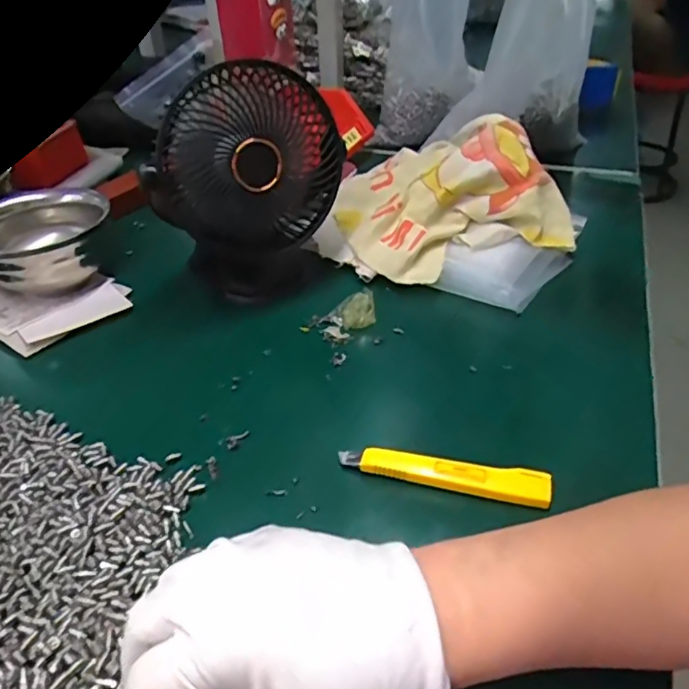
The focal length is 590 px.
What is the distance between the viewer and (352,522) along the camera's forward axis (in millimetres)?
354

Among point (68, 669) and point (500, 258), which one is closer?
point (68, 669)

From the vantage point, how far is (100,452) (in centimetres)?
38.9

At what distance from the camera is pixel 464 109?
0.620 m

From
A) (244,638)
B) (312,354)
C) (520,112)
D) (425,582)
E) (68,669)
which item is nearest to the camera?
(244,638)

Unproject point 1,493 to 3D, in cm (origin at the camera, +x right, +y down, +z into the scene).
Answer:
(-21.0, 9.1, 35.9)

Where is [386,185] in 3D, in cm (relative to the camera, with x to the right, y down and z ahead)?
(4.1, -15.6, 57.5)

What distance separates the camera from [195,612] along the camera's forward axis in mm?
200

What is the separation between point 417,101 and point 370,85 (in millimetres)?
199

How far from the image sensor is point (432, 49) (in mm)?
720

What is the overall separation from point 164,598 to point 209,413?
0.211m

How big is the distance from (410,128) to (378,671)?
0.683 meters

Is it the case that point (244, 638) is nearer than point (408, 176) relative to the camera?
Yes

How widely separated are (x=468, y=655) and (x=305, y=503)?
0.161 m

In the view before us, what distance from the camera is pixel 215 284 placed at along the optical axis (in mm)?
539

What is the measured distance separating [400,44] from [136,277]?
459 mm

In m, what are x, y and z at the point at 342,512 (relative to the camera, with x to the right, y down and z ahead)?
(-0.001, 0.102, 0.356)

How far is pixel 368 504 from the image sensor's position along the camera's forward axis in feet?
1.186

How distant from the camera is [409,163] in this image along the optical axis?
59.2 centimetres

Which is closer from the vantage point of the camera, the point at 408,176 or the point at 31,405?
the point at 31,405

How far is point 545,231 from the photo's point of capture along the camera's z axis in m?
0.535

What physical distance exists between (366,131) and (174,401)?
1.572 ft

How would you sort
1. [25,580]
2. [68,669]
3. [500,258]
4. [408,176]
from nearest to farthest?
1. [68,669]
2. [25,580]
3. [500,258]
4. [408,176]
